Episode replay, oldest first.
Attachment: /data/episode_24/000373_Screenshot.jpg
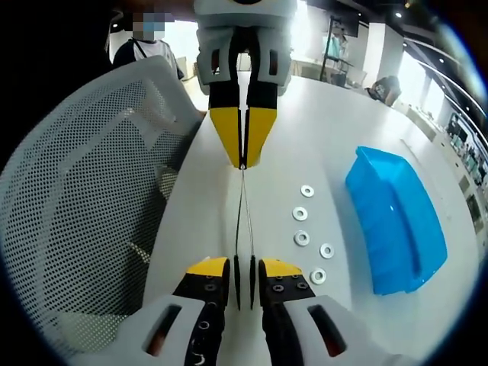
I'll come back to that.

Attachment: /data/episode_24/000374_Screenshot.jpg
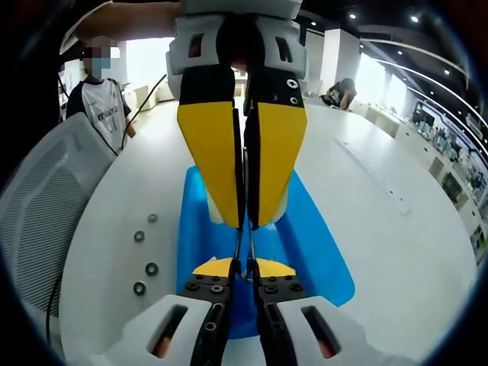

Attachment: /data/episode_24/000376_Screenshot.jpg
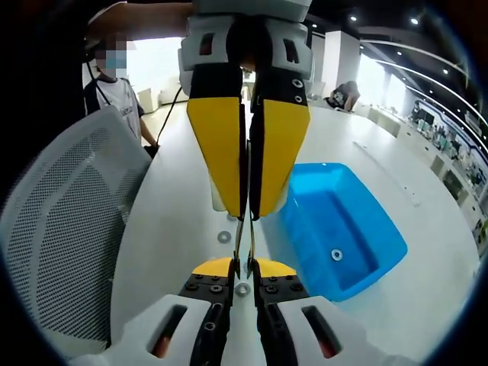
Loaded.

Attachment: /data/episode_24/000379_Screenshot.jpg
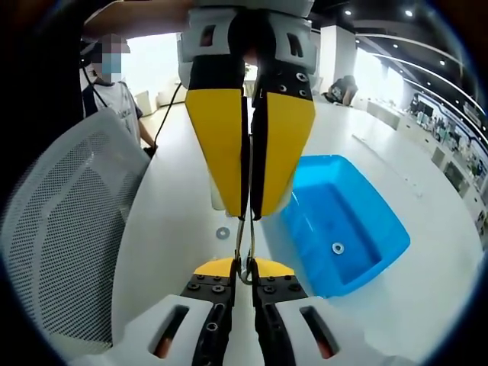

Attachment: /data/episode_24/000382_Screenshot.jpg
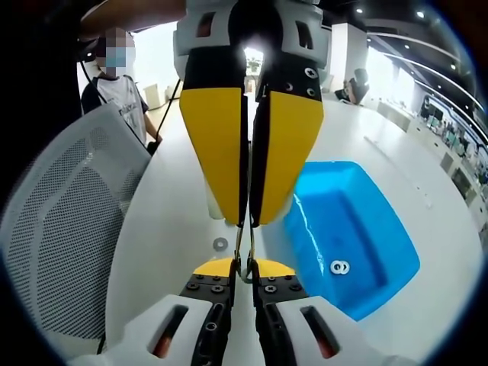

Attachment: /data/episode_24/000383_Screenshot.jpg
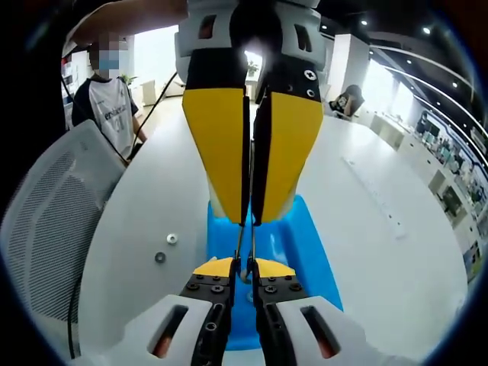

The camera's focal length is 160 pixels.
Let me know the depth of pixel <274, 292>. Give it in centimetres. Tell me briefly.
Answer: Roughly 6.5 cm.
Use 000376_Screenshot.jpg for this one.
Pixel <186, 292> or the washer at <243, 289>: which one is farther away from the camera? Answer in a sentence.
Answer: The washer at <243, 289>, it's more distant.
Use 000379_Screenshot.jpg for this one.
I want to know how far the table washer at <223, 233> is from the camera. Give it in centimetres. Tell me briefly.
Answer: Depth: 17.8 cm.
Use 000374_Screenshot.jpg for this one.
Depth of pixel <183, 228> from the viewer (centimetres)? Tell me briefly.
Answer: Around 11.8 cm.
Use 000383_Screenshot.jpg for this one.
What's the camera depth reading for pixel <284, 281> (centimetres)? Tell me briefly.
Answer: Maybe 7.4 cm.
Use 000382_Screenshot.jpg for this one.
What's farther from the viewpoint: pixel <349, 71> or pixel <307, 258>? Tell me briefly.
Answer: Pixel <349, 71>.
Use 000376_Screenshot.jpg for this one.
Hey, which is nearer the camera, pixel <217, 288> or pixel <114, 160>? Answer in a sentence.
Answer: It's pixel <217, 288>.
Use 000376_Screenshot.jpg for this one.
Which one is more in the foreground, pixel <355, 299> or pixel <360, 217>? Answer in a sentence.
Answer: That would be pixel <355, 299>.
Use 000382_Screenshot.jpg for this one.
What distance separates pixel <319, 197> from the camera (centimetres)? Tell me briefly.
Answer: Maybe 20.3 cm.
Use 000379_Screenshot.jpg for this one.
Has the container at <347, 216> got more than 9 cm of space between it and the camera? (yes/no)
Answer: Yes
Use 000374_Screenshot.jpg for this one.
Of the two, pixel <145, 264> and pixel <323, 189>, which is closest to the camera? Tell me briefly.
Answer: Looks like pixel <145, 264>.
